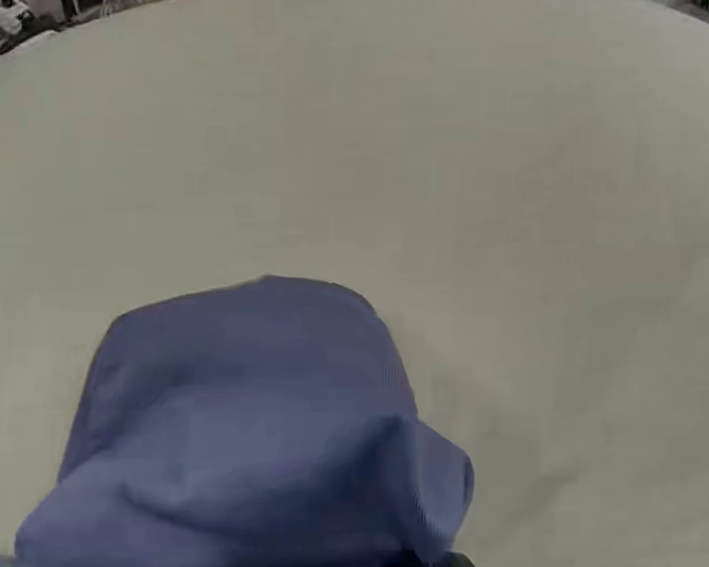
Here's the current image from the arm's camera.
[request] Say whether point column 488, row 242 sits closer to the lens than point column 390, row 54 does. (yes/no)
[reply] Yes.
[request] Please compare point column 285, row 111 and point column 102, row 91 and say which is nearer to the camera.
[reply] Point column 285, row 111.
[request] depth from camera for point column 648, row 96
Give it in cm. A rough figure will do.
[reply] About 27 cm.
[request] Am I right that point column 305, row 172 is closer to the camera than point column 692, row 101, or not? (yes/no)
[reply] Yes.
